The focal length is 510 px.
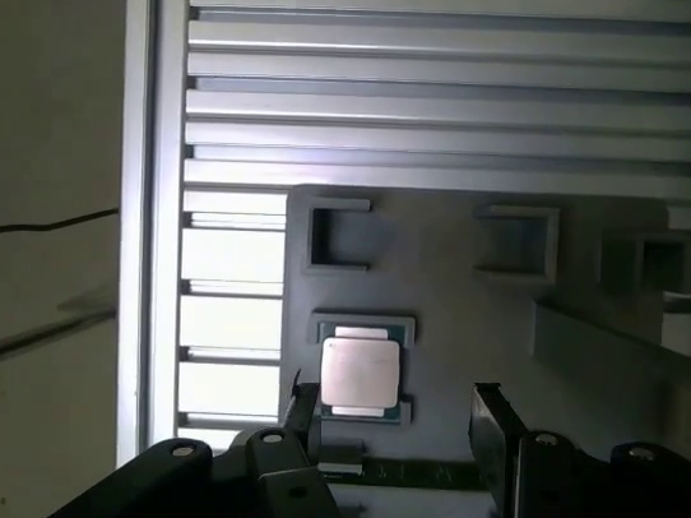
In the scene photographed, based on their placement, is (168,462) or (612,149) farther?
(612,149)

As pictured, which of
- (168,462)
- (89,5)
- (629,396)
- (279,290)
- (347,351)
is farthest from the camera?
(89,5)

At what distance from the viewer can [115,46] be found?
1.106m

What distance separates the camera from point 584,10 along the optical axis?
0.914ft

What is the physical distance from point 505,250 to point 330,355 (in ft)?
0.373

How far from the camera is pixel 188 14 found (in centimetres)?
28.9

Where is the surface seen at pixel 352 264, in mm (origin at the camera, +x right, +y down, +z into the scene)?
(4, 3, 286)

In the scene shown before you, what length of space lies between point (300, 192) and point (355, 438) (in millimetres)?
145

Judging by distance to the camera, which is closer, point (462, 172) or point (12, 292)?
point (462, 172)

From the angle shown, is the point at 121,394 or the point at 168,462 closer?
the point at 168,462

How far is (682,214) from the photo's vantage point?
28.3cm

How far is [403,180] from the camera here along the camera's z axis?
0.944 feet

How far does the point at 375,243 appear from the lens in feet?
0.936

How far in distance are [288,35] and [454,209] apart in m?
0.138

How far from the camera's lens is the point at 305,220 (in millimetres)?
250

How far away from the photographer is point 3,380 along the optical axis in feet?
3.829

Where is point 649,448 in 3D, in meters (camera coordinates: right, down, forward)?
(0.065, 0.041, 0.106)

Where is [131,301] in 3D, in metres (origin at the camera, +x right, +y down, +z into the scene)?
(-0.125, 0.025, 0.298)

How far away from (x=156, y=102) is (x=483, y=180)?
19.6 centimetres

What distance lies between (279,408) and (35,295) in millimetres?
1081

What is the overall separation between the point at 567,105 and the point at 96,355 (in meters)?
1.159

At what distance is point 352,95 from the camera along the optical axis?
28.8 cm

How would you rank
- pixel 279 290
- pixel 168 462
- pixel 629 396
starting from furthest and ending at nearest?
pixel 279 290
pixel 629 396
pixel 168 462
